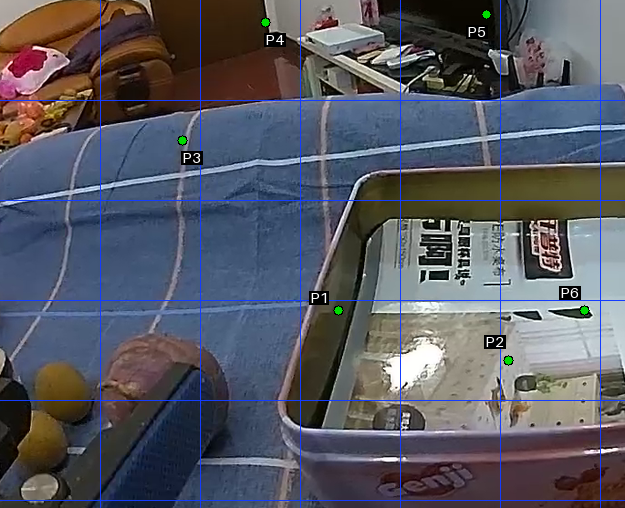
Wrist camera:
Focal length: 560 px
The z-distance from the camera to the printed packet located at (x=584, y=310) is 222 mm.
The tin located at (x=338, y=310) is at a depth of 231 mm.
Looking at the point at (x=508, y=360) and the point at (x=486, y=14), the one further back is the point at (x=486, y=14).
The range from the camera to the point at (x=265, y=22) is 4204 mm.
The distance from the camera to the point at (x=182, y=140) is 342 mm.
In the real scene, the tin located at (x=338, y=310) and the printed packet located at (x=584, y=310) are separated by 107 mm, point to point.
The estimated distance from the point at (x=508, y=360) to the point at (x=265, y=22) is 4432 mm.
